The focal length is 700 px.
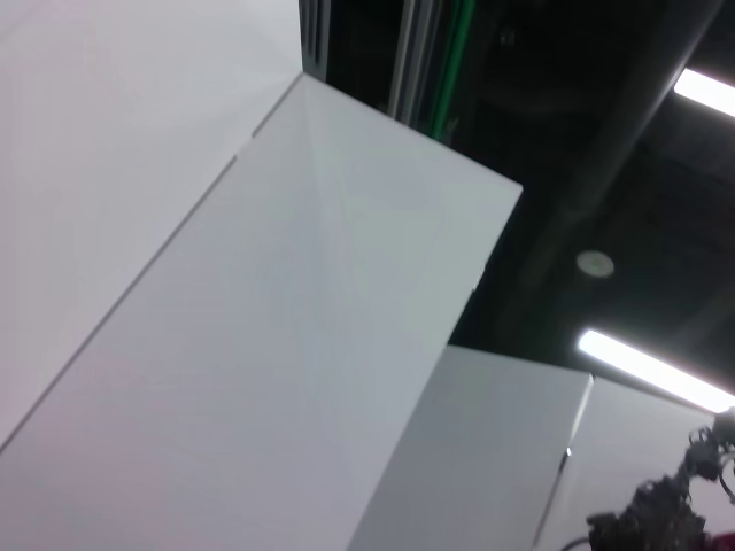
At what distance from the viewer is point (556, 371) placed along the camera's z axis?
158.3 centimetres

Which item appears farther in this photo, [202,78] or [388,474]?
[388,474]

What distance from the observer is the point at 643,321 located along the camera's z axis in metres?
4.253

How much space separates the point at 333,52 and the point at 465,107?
0.642 metres

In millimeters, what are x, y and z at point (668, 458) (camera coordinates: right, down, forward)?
(614, 357, 1404)

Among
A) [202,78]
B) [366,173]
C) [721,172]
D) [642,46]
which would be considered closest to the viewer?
[202,78]

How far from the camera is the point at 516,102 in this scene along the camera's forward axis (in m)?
3.051

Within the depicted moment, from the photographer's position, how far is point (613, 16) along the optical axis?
256.7 cm

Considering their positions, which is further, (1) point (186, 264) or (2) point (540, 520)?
(2) point (540, 520)

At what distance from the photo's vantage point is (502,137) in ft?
10.649

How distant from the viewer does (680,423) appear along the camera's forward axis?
1.447m

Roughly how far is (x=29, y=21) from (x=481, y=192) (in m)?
0.666

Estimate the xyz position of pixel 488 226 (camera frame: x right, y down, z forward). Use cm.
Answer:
(19.0, -7.8, 103.3)

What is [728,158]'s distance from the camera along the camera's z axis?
3116mm

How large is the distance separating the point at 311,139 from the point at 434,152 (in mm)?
191

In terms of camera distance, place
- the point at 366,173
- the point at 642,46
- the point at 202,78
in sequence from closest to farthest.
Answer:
the point at 202,78 → the point at 366,173 → the point at 642,46

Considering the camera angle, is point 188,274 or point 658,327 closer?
point 188,274

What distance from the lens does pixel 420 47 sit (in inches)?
111.14

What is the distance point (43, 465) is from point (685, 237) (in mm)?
3476

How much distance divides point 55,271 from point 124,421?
0.632ft

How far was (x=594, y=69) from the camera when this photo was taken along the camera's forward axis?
277.0cm

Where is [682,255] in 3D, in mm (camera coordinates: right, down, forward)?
(1691, -125, 3701)

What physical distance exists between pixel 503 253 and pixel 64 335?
3.379m
